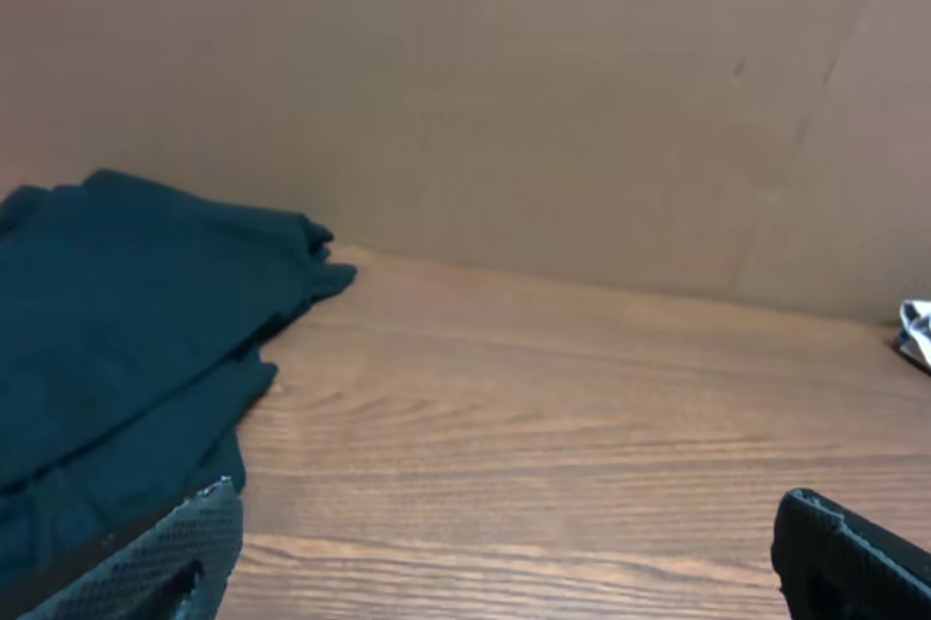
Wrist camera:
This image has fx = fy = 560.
Input: Would a 200 millimetres advance of the TCP along its approach vector fall short of the black garment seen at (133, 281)?
Output: yes
Input: Left or right: where is the black garment relative to the jaws?
Output: left
